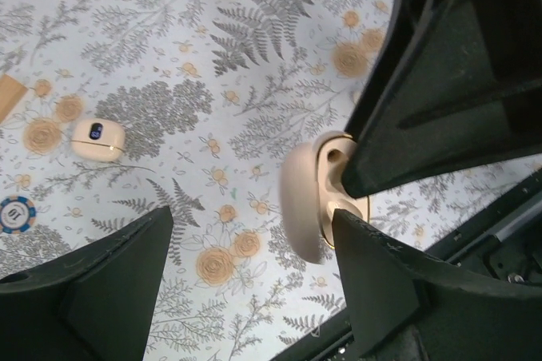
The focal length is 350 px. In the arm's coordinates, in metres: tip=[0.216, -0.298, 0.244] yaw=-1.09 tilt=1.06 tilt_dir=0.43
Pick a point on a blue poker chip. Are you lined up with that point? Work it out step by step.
Blue poker chip: at (15, 212)
Where the gripper would land if lowered vertically: (232, 228)
Gap right in the picture ≈ -0.231 m
Gap up in the picture ≈ 0.014 m
Picture right, in the arm's axes = (cos(yaw), sin(yaw)) = (cos(-1.09), sin(-1.09)) = (0.462, -0.887)
Picture up, in the arm's axes = (-sin(yaw), cos(yaw)) = (0.887, 0.462)
Move = gap right × picture right + gap up × picture up = -0.231 × (0.462, -0.887) + 0.014 × (0.887, 0.462) = (-0.094, 0.211) m
Goal = tip + move = (0.216, -0.298) + (-0.094, 0.211) = (0.122, -0.087) m
Length of the move = √((-0.094)² + 0.211²) = 0.231 m
Lined up (within 0.02 m)? 0.231 ≥ 0.02, so no
